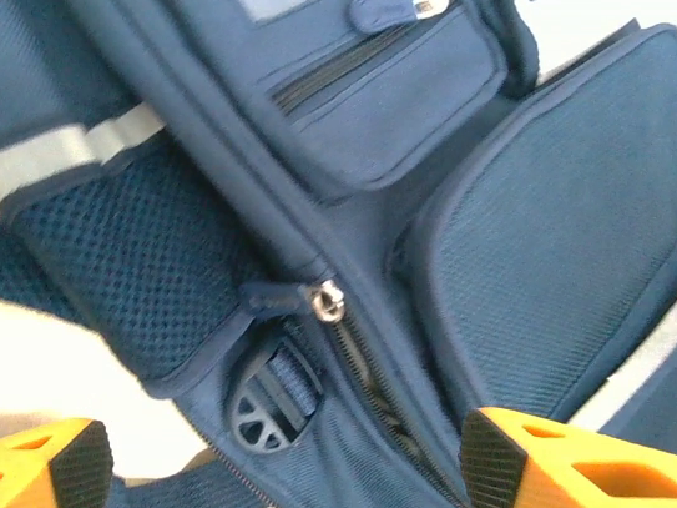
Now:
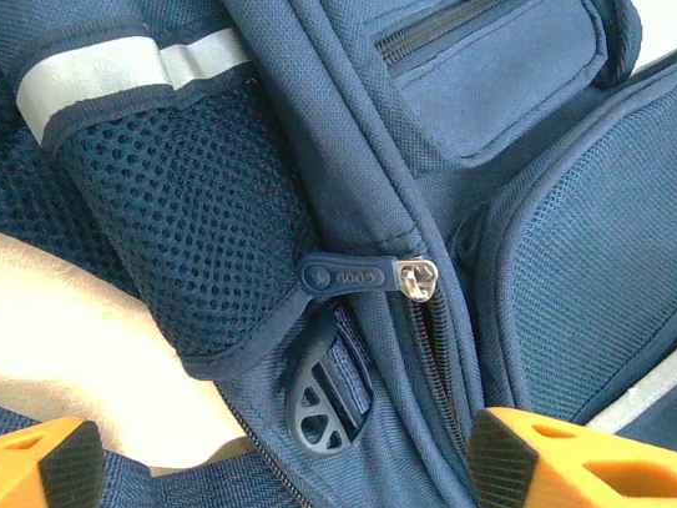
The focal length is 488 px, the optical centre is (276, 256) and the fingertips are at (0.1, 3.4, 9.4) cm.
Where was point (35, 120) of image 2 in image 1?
out of view
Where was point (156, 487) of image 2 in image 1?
[135, 495]
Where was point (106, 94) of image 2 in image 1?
[42, 178]
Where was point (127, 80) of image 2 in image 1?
[60, 163]
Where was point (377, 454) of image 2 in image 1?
[327, 450]
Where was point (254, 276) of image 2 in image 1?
[192, 307]
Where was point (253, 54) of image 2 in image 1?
[162, 123]
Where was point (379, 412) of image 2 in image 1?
[330, 414]
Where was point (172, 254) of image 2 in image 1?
[113, 298]
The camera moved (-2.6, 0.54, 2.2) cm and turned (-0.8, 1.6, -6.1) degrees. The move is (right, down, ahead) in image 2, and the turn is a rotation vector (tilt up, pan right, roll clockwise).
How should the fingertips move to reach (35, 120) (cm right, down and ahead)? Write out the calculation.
In image 1: out of view, so can't triangulate
Depth by eye ≈ 10.5 cm
Right of the camera = (x - centre x) * depth / focal length = (35 - 276) * 10.5 / 488 = -5.2 cm
Down from the camera = (y - centre y) * depth / focal length = (120 - 256) * 10.5 / 488 = -2.9 cm
Offset = (right, down, depth) - fingertips = (-5.2, -2.9, 10.5) - (0.1, 3.4, 9.4) = (-5.3, -6.3, 1.1) cm
If I closed now, would that point be between the fingertips? no
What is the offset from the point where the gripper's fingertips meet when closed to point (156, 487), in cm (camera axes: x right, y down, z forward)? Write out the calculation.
In image 1: (135, 495)
Lens distortion: small
With the camera's turn undone = (135, 495) rotated by (0.8, -1.6, 6.1) degrees = (97, 472)
Disparity in x = 97 - 156 = -59 px
Pixels from centre = 97 - 276 = -179 px
Depth = (focal length * move right - pixels from centre * move ahead) / disparity = (488 * (-2.6) - (-179) * 2.2) / (-59) = (-1268.8 - (-393.8)) / (-59) = -875 / (-59) = 14.8 cm
Right of the camera = (x - centre x) * depth / focal length = (156 - 276) * 14.8 / 488 = -3.6 cm
Down from the camera = (y - centre y) * depth / focal length = (487 - 256) * 14.8 / 488 = 7.0 cm
Offset = (right, down, depth) - fingertips = (-3.6, 7.0, 14.8) - (0.1, 3.4, 9.4) = (-3.7, 3.6, 5.4) cm
If I closed now, would that point be between the fingertips? no
